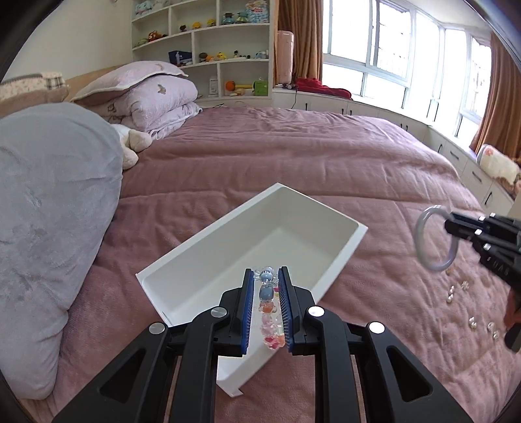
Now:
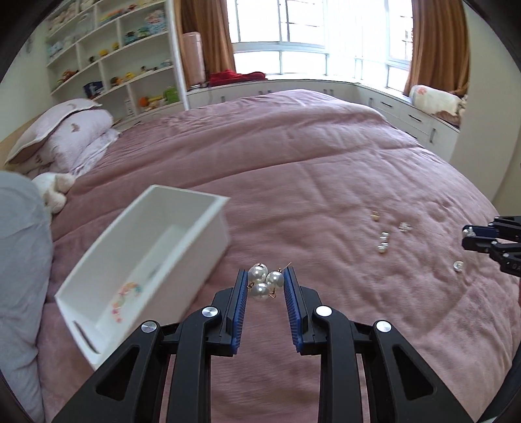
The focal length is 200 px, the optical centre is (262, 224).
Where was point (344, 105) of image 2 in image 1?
[428, 152]
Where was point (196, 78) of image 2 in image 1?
[283, 77]
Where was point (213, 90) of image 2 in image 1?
[299, 95]
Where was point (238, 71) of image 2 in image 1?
[323, 82]
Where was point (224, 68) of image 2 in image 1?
[311, 76]
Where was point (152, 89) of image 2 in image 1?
[241, 76]
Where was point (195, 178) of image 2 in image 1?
[304, 186]
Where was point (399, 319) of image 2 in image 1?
[450, 356]
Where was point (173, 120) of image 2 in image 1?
[261, 114]
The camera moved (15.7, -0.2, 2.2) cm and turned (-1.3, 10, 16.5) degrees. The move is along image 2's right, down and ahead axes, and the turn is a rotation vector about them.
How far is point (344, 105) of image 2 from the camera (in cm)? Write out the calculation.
Match in image 1: (428, 152)
Lens distortion: too large to triangulate
Depth ≈ 73.1 cm
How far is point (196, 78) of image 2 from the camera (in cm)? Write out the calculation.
Match in image 1: (283, 77)
Lens distortion: too large to triangulate
Depth ≈ 142.1 cm
